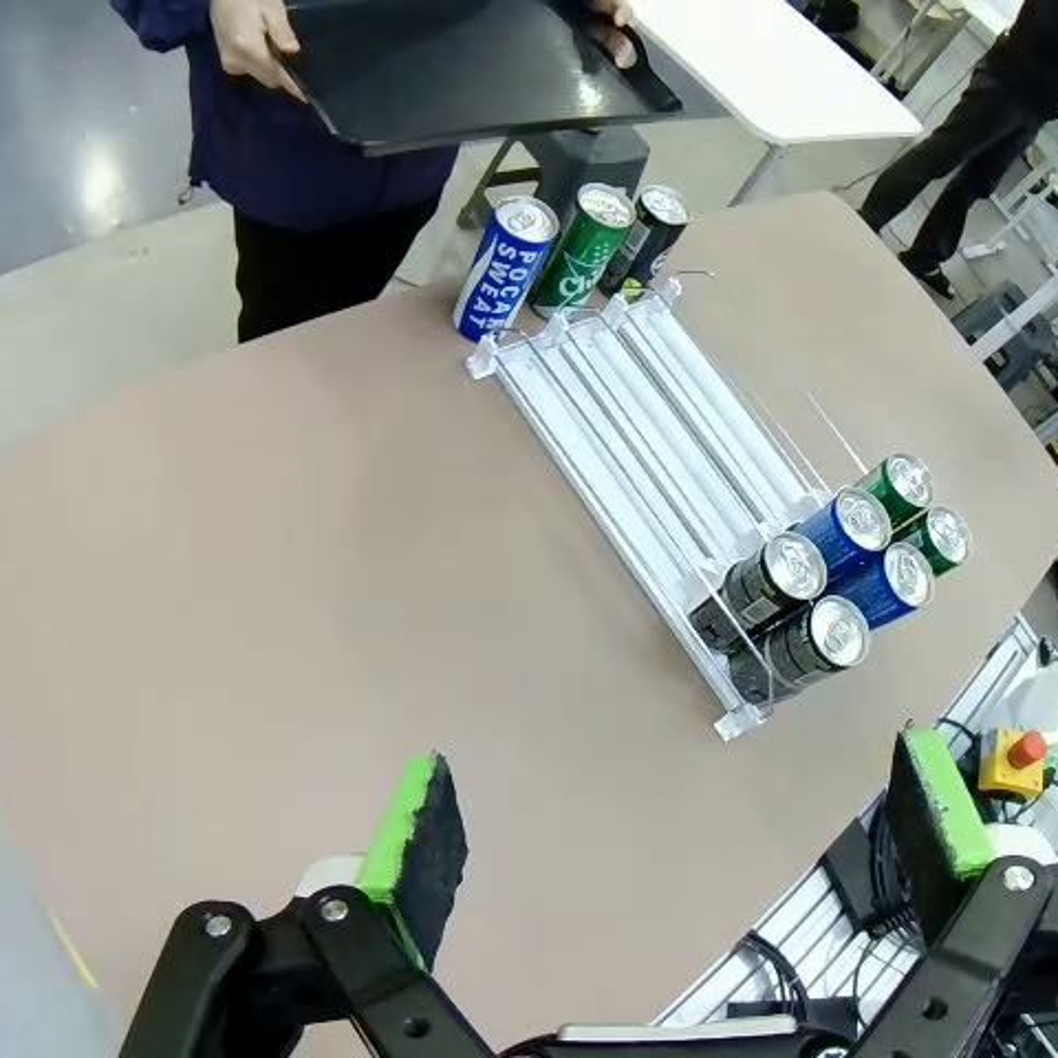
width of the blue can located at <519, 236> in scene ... 4.8 cm.
